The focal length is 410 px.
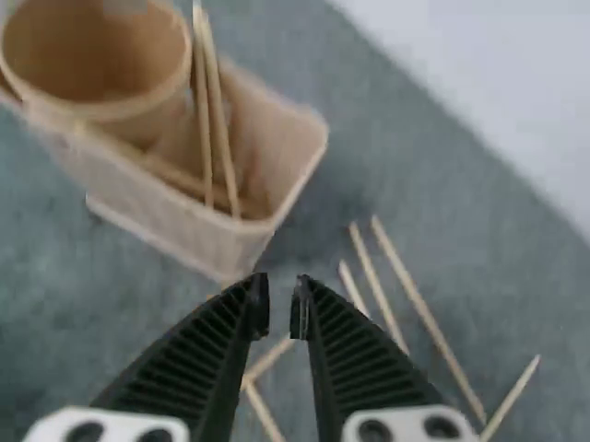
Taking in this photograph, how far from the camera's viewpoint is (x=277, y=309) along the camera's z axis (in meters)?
0.328

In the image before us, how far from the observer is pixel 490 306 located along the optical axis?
36.1cm

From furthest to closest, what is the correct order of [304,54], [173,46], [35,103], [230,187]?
[304,54]
[230,187]
[173,46]
[35,103]

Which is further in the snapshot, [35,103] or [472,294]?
[472,294]

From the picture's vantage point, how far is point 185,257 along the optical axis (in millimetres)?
325

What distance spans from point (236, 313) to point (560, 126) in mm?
365

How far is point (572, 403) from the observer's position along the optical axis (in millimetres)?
343

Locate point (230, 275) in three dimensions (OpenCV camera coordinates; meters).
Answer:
(-0.055, 0.040, 0.311)

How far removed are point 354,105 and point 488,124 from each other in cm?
13.3

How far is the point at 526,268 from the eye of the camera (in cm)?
38.1

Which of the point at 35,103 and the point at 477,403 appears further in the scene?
the point at 477,403

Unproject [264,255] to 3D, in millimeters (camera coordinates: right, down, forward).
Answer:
(-32, 28, 342)

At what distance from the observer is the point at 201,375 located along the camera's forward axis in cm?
8.9

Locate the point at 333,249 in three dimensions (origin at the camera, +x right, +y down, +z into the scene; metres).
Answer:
(0.025, 0.023, 0.354)

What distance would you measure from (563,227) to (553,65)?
15.7 cm

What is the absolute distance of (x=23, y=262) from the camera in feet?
1.000

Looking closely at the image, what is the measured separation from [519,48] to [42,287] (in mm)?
416

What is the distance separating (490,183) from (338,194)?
15.6cm

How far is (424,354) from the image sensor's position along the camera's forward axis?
1.103 ft

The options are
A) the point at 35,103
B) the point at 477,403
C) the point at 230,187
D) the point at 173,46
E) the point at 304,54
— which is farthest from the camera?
the point at 304,54

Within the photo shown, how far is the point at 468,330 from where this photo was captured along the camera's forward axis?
0.350 meters

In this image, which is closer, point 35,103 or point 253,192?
point 35,103

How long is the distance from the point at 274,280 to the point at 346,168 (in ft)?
0.412
